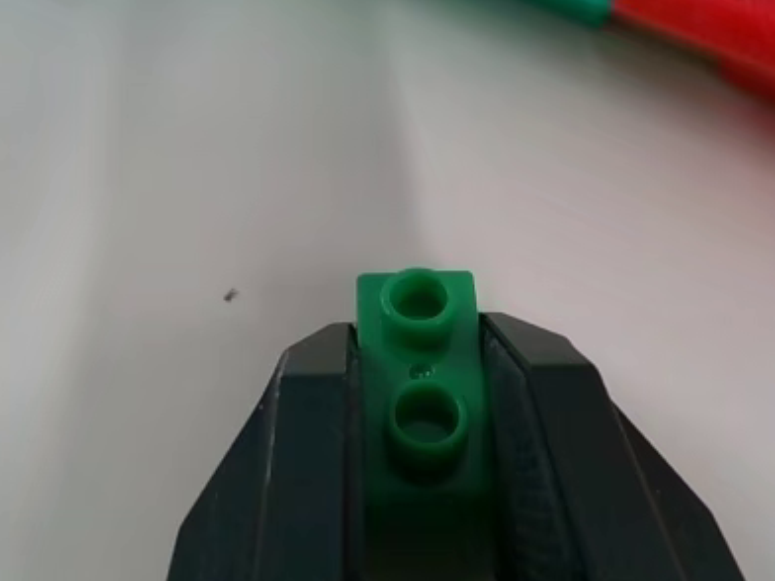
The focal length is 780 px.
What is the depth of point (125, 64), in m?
0.159
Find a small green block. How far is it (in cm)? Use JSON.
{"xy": [426, 471], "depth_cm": 8.0}
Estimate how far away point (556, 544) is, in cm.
6.3
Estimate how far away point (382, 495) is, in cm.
8.1
